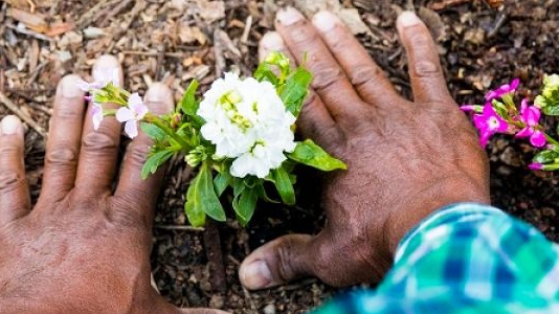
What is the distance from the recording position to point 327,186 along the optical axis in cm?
249

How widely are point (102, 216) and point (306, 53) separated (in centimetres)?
78

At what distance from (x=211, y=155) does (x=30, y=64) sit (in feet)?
2.88

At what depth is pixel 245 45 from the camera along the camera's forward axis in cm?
278

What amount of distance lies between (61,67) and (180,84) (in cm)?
40

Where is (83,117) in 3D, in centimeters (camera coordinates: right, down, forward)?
(-62, -13, 266)

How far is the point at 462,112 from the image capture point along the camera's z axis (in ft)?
8.60

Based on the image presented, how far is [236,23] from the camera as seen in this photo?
279 centimetres

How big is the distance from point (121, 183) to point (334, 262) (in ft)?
2.24

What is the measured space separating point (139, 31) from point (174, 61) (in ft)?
0.51

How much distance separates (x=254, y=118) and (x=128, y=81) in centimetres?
93

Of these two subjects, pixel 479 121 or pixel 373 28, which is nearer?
pixel 479 121

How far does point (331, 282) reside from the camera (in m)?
2.56

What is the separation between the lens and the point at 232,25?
2.79 metres

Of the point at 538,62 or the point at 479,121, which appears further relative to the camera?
the point at 538,62

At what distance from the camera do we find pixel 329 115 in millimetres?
2609

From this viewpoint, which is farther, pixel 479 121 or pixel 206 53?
pixel 206 53

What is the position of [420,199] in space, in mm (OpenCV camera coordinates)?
(365, 112, 2263)

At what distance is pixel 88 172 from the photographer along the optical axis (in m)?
2.59

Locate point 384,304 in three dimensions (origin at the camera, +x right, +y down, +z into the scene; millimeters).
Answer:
(153, 216, 1260)

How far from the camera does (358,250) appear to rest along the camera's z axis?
2.41 metres
